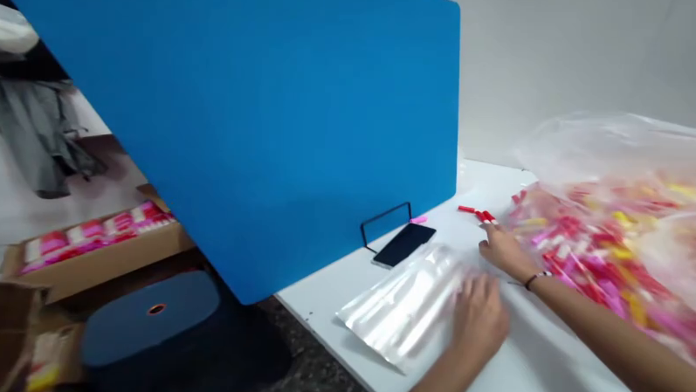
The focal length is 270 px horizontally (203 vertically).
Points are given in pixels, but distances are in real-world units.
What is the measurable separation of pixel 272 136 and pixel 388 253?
1.244 ft

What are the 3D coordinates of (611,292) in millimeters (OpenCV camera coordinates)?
(360, 180, 318)

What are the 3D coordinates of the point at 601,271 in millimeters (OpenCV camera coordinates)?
(358, 147, 330)

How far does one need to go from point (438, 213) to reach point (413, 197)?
10.8 cm

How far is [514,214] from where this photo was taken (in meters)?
0.56

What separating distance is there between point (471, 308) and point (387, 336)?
12.9 cm

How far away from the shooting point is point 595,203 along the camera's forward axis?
0.43 meters

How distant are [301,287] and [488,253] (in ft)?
1.16

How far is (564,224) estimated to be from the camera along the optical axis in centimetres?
40.3

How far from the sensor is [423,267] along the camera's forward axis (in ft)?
1.57

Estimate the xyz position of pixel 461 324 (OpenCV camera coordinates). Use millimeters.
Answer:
(154, 232, 363)

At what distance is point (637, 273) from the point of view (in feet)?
0.99

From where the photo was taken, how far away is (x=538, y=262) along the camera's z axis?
409 millimetres

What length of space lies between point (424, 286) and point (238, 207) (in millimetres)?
331

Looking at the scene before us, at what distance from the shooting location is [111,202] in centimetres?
138.6

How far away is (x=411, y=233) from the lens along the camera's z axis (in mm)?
649

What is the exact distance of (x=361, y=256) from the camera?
1.982ft
